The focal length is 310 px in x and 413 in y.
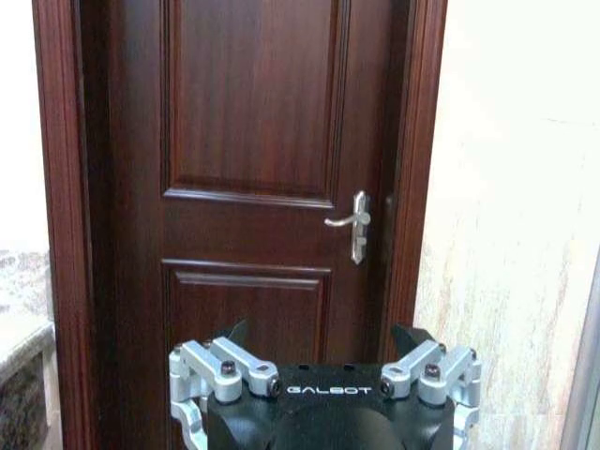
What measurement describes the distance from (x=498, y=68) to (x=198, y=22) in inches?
27.29

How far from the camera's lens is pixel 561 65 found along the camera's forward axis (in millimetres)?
694

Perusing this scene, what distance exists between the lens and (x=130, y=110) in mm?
714

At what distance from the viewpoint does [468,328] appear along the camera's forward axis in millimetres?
760

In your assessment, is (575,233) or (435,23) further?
(575,233)

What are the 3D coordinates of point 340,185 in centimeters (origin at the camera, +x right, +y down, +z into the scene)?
(9.6, -8.2, 77.8)

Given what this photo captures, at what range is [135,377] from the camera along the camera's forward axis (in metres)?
0.805

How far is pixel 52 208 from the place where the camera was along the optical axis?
2.058 ft

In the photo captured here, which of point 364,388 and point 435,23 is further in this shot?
point 435,23

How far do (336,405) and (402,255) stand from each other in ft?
2.019

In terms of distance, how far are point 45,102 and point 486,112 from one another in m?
0.937

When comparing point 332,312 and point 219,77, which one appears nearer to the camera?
point 219,77

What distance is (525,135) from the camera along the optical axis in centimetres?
70.8

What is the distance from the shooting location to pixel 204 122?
73.5 centimetres

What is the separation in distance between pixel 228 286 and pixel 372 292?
37.6 centimetres

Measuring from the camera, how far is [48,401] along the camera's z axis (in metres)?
0.691

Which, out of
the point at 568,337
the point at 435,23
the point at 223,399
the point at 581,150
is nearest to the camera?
the point at 223,399

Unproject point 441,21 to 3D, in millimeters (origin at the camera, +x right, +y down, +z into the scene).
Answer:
(292, -328, 637)

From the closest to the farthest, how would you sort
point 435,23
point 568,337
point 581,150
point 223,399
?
point 223,399 → point 435,23 → point 581,150 → point 568,337

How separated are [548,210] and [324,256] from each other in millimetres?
556

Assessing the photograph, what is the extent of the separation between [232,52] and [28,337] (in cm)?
62.2

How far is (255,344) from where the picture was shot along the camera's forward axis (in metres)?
0.817

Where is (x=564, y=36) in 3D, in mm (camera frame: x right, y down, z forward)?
(595, -326, 685)
